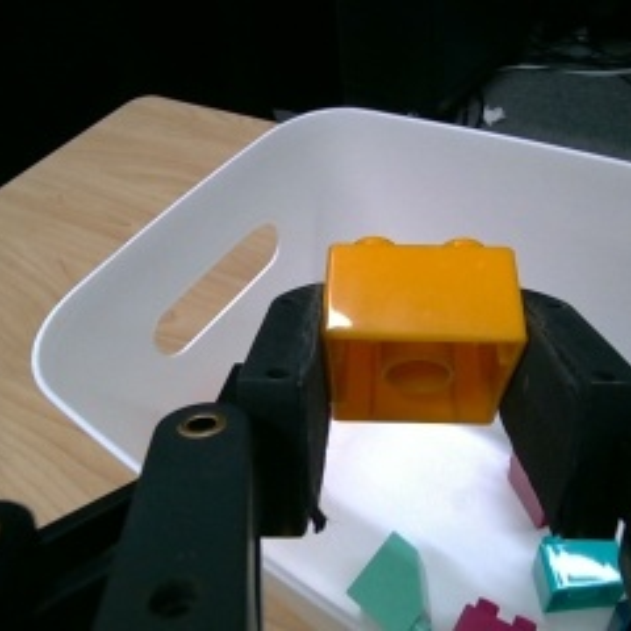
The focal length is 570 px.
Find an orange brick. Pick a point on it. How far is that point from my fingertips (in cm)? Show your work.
Where the fingertips would meet: pixel (414, 348), depth ~ 11.2 cm
Orange brick: pixel (424, 348), depth ~ 9.0 cm
Ahead = object depth - fingertip depth = 9.0 - 11.2 = -2.2 cm
Right of the fingertips ~ 0.0 cm
Down from the fingertips ~ -0.1 cm
Straight-line distance = sqrt(ahead**2 + right**2 + down**2) = sqrt((-2.2)**2 + 0.0**2 + (-0.1)**2) = 2.2 cm
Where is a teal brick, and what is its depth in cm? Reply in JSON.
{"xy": [574, 574], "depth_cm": 23.0}
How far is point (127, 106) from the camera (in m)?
0.631
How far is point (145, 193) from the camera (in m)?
0.513
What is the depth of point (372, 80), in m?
1.389
